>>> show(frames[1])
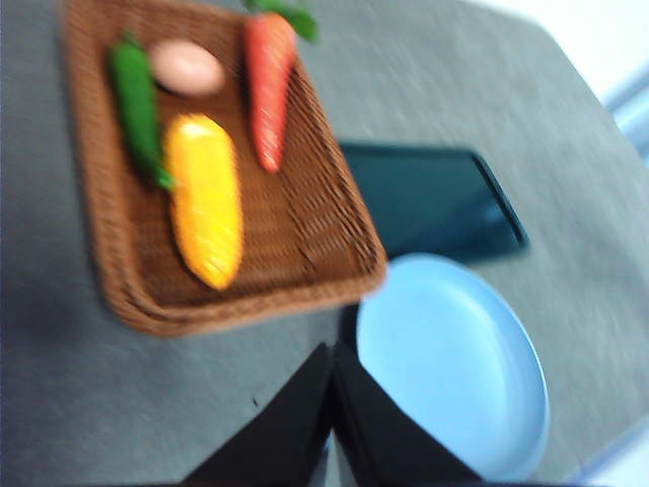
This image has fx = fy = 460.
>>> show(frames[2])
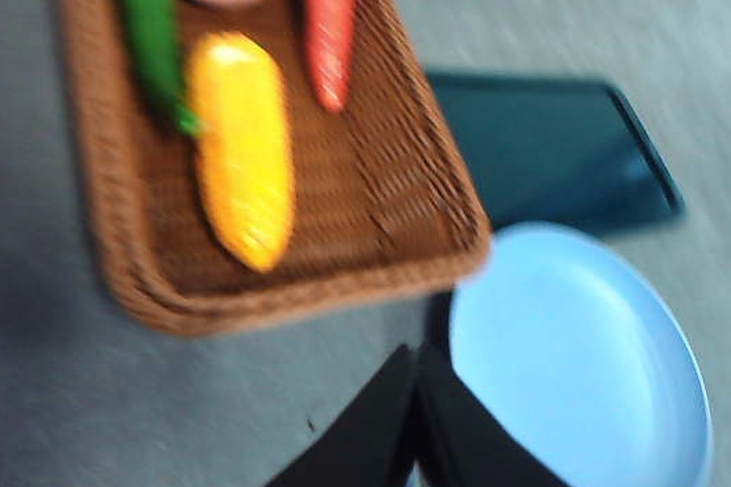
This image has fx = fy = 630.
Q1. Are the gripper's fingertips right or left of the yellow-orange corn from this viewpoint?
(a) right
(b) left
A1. a

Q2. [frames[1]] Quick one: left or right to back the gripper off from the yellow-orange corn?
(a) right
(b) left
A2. a

